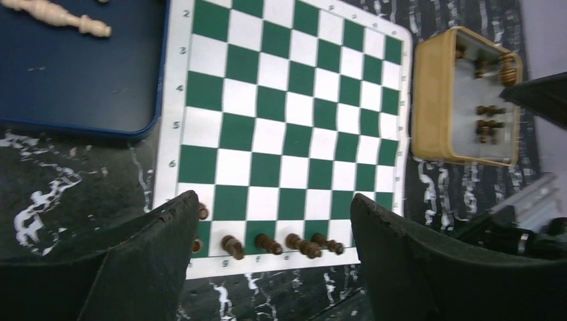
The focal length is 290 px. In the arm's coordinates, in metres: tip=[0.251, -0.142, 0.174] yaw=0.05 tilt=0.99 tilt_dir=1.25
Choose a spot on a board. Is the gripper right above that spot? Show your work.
Board: pixel (284, 136)
Going straight down, the gripper lands at: (199, 183)
Offset right in the picture ≈ 0.095 m
Offset up in the picture ≈ 0.051 m
Picture right, in the arm's axes = (cos(yaw), sin(yaw)) = (cos(0.05), sin(0.05)) = (0.999, 0.050)
Picture up, in the arm's axes = (-sin(yaw), cos(yaw)) = (-0.050, 0.999)
Move = offset right * picture right + offset up * picture up = 0.095 * (0.999, 0.050) + 0.051 * (-0.050, 0.999) = (0.092, 0.056) m
New position = tip + move = (0.251, -0.142) + (0.092, 0.056) = (0.343, -0.086) m
Distance to move = sqrt(0.092^2 + 0.056^2) = 0.108 m
Lined up (within 0.02 m)? 0.108 >= 0.02, so no
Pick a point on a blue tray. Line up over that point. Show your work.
Blue tray: pixel (81, 80)
Going straight down, the gripper lands at: (199, 183)
Offset right in the picture ≈ -0.100 m
Offset up in the picture ≈ 0.089 m
Picture right, in the arm's axes = (cos(yaw), sin(yaw)) = (cos(0.05), sin(0.05)) = (0.999, 0.050)
Picture up, in the arm's axes = (-sin(yaw), cos(yaw)) = (-0.050, 0.999)
Move = offset right * picture right + offset up * picture up = -0.100 * (0.999, 0.050) + 0.089 * (-0.050, 0.999) = (-0.104, 0.084) m
New position = tip + move = (0.251, -0.142) + (-0.104, 0.084) = (0.147, -0.058) m
Distance to move = sqrt((-0.104)^2 + 0.084^2) = 0.134 m
Already lined up (within 0.02 m)? 0.134 >= 0.02, so no
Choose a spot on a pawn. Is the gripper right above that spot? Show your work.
Pawn: pixel (265, 242)
Going straight down, the gripper lands at: (199, 183)
Offset right in the picture ≈ 0.064 m
Offset up in the picture ≈ -0.062 m
Picture right, in the arm's axes = (cos(yaw), sin(yaw)) = (cos(0.05), sin(0.05)) = (0.999, 0.050)
Picture up, in the arm's axes = (-sin(yaw), cos(yaw)) = (-0.050, 0.999)
Move = offset right * picture right + offset up * picture up = 0.064 * (0.999, 0.050) + (-0.062) * (-0.050, 0.999) = (0.067, -0.059) m
New position = tip + move = (0.251, -0.142) + (0.067, -0.059) = (0.318, -0.201) m
Distance to move = sqrt(0.067^2 + (-0.059)^2) = 0.089 m
Lined up (within 0.02 m)? 0.089 >= 0.02, so no
